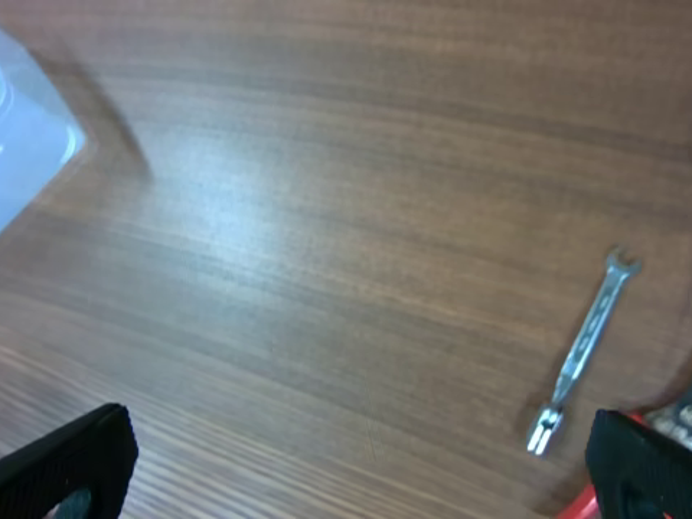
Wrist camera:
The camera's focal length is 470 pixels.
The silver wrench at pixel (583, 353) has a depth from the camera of 30.4 cm.
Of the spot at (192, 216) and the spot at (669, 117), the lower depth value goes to the spot at (669, 117).
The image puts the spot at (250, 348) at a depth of 37.4 cm.
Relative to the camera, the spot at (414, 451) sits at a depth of 32.6 cm.
